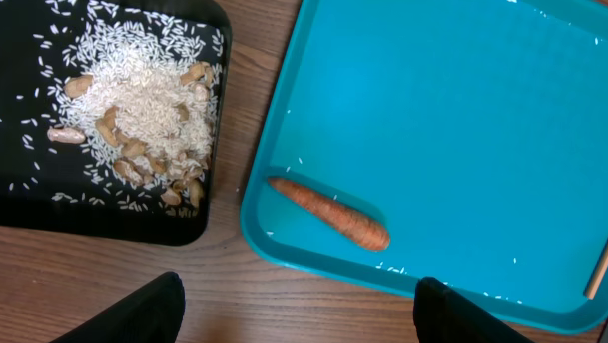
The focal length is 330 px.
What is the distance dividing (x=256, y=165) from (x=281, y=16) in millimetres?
125

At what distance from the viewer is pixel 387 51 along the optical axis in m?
0.280

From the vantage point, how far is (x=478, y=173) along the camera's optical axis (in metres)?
0.314

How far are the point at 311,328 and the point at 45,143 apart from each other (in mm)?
296

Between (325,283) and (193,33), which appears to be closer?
(193,33)

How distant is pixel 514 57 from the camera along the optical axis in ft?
0.967

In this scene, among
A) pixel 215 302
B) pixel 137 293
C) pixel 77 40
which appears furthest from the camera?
pixel 215 302

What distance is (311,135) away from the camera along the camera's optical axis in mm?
288

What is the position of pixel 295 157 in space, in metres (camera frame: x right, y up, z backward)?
(-0.008, 0.012, -0.290)

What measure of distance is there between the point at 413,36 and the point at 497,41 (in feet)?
0.259

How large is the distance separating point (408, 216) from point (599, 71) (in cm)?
22.4

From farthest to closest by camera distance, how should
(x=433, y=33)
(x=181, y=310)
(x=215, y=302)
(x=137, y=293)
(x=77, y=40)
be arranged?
(x=215, y=302), (x=433, y=33), (x=77, y=40), (x=181, y=310), (x=137, y=293)

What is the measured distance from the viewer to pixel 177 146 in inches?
10.33

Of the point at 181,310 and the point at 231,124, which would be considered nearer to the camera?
the point at 181,310

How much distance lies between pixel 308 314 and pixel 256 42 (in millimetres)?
262

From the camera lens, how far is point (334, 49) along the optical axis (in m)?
0.275

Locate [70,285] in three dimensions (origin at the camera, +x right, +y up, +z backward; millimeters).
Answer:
(-215, -105, -292)

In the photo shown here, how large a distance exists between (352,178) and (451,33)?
15.3 centimetres

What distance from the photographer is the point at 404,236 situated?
318 millimetres

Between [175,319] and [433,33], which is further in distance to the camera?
[433,33]

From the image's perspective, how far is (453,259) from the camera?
33.0cm

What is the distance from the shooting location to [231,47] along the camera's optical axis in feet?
0.881

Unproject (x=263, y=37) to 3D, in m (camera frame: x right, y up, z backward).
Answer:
(-0.034, 0.111, -0.270)
